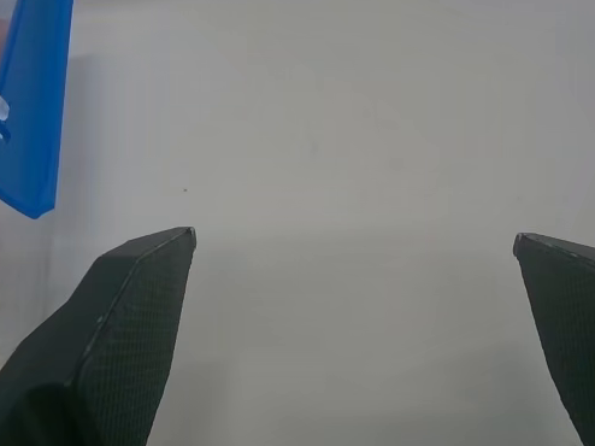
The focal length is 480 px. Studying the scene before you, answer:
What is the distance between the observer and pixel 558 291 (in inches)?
3.23

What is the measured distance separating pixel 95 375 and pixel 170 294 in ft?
0.090

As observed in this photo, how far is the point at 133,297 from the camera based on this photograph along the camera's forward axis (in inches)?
2.80

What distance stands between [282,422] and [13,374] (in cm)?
5.6

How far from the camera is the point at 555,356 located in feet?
0.267

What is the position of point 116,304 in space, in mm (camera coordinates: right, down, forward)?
(-25, 11, 67)

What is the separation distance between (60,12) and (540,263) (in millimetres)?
201

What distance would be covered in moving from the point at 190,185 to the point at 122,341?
97 millimetres

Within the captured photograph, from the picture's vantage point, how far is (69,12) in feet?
0.654

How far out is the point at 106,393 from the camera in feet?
0.208

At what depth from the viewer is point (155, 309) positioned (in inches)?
3.16

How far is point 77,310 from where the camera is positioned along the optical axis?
66 millimetres

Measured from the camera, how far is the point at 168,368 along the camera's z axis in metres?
0.085

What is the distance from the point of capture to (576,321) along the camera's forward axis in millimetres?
76

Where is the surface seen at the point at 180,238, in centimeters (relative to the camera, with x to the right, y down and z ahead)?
(-2.2, 0.3, 9.2)

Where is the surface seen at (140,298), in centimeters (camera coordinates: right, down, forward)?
(-2.4, 1.1, 7.3)
